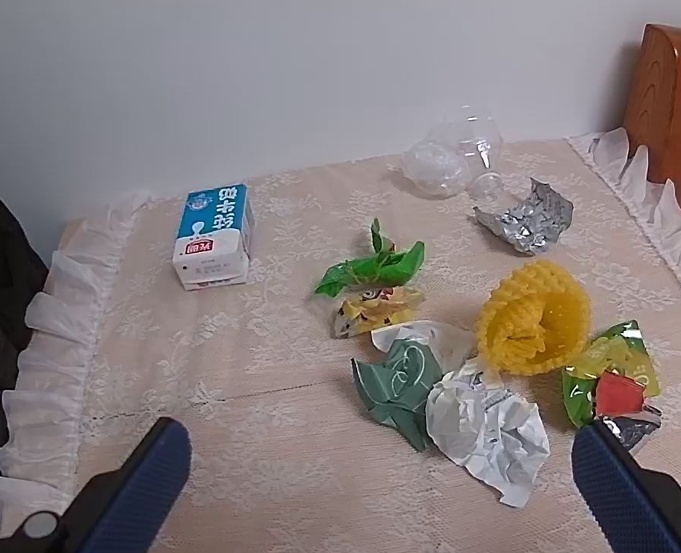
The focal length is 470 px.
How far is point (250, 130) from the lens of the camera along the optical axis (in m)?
0.509

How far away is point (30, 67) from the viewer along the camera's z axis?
0.394 metres

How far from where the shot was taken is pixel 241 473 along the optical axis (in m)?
0.303

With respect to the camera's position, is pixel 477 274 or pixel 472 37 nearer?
pixel 477 274

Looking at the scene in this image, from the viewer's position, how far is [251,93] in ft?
1.565

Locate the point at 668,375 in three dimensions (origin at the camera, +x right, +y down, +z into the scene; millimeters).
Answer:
(263, 78, 308)

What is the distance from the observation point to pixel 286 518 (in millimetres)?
277

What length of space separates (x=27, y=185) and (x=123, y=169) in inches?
5.49

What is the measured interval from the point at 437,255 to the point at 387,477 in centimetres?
21.6

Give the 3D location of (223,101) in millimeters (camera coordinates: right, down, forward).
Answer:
(-129, -190, 479)

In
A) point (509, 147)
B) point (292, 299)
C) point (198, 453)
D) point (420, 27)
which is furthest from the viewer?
point (509, 147)

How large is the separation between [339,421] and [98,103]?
416 millimetres

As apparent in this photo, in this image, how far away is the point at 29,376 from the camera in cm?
37.0

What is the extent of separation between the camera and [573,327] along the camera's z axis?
10.65 inches

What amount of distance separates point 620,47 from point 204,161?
0.532m

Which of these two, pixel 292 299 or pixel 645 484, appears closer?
pixel 645 484

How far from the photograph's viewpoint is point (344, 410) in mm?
331
